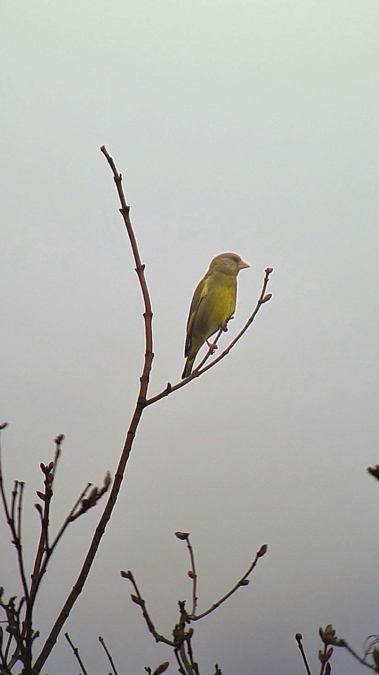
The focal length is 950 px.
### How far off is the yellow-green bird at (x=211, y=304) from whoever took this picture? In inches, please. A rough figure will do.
40in.

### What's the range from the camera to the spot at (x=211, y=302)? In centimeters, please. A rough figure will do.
102cm.

